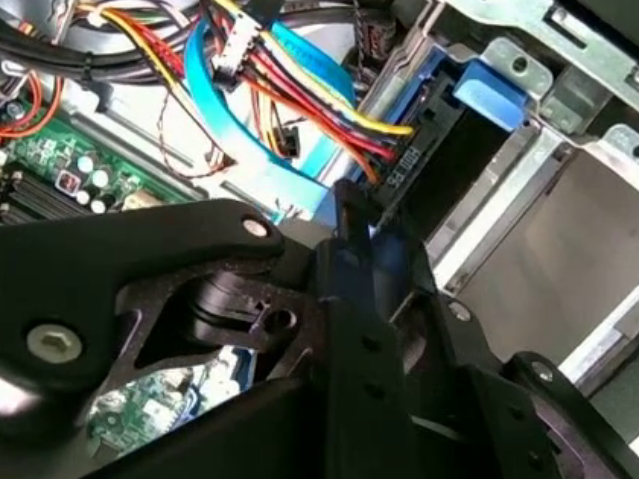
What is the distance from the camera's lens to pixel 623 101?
14.3cm

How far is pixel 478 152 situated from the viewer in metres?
0.151

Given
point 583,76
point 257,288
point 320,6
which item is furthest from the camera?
point 320,6

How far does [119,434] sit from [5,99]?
20.8 centimetres

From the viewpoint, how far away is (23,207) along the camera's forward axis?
1.041 ft

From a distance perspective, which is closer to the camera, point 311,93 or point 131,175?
point 311,93

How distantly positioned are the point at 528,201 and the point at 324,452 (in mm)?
260

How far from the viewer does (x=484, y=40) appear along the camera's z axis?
0.140 metres

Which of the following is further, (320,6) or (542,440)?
(320,6)

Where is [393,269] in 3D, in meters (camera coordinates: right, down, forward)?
(0.017, 0.007, 0.136)

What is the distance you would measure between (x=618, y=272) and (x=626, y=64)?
8.4 centimetres

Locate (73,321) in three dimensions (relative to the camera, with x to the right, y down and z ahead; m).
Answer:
(-0.029, 0.010, 0.072)

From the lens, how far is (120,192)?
312mm

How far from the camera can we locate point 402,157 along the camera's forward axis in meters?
0.144

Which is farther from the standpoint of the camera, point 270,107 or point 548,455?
point 270,107

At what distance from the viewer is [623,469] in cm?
9.8

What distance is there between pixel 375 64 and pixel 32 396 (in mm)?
224

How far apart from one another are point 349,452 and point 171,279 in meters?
0.039

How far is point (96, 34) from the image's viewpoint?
28.9cm

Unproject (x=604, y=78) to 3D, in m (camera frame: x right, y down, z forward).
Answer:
(0.061, -0.034, 0.129)

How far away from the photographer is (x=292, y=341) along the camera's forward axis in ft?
0.371

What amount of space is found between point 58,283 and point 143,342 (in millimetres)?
25

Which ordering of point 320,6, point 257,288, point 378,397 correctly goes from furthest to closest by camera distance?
point 320,6 → point 257,288 → point 378,397
